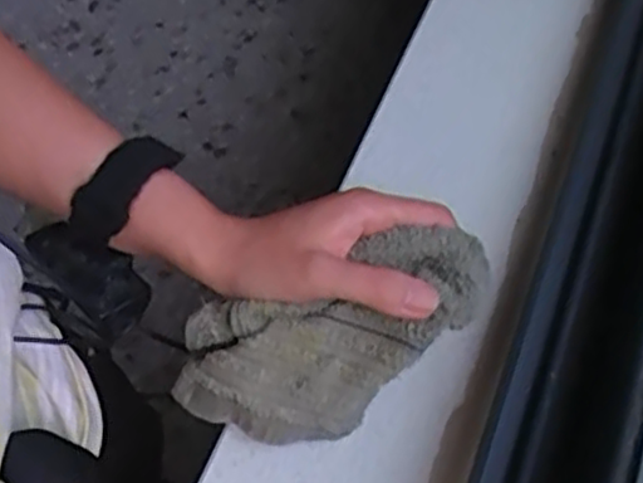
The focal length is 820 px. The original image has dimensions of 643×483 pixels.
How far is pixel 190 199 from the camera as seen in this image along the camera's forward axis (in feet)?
1.321

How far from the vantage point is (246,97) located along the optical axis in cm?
166.5

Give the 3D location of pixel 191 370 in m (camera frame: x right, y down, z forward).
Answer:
(-0.063, 0.062, 0.393)

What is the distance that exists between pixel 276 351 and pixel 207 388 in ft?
0.125

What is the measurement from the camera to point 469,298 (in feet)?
1.262

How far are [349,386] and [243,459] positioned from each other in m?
0.063

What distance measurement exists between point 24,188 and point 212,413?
0.148m

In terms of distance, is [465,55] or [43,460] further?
[465,55]

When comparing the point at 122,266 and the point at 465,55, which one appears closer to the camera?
the point at 122,266

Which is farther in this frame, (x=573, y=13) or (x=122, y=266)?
(x=573, y=13)

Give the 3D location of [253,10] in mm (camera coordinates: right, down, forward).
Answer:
(-151, -509, 1803)

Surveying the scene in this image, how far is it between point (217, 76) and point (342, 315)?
53.90 inches

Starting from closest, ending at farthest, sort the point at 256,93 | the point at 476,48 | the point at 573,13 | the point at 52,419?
1. the point at 52,419
2. the point at 573,13
3. the point at 476,48
4. the point at 256,93

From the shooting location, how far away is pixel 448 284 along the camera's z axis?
38.4cm

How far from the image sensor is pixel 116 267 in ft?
1.387

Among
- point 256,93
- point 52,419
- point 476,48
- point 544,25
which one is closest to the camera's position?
point 52,419

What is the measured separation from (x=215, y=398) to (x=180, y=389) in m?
0.021

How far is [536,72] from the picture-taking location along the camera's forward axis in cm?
80.4

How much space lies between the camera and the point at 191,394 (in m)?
0.393

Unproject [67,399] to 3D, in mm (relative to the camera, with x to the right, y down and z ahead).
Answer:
(-125, 77, 401)

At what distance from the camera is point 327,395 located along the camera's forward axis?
38.2 cm

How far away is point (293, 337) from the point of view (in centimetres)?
38.5

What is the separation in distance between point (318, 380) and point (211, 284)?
69 mm
